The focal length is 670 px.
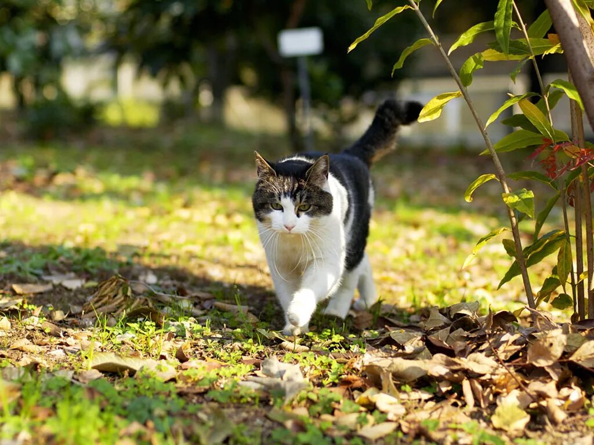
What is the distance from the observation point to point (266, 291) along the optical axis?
4.17m

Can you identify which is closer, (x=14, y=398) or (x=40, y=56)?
(x=14, y=398)

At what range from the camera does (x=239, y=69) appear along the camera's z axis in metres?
17.7

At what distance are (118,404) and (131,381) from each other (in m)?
0.20

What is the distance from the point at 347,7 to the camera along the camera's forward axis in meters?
11.6

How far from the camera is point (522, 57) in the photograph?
2814 mm

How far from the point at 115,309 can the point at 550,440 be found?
2080 millimetres

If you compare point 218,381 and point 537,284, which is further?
point 537,284

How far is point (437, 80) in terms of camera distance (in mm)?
16984

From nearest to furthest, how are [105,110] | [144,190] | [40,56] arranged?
[144,190]
[40,56]
[105,110]

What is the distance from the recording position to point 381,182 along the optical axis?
9.31m

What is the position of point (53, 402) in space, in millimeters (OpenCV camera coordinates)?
(-782, 578, 2160)

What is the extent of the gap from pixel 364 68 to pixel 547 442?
36.1 ft

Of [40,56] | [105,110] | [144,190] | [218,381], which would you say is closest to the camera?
[218,381]

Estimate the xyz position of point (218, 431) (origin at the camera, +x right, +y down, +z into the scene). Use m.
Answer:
(-0.24, 0.65, 2.09)

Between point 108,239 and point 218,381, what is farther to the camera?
point 108,239

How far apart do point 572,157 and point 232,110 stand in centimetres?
1787

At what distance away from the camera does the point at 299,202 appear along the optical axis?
3.30m

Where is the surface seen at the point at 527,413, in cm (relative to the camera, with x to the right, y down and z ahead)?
(80, 67, 235)

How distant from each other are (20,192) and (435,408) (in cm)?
591

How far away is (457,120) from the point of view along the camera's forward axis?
16000 mm

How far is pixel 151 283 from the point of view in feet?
13.1

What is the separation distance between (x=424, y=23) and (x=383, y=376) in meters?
1.42
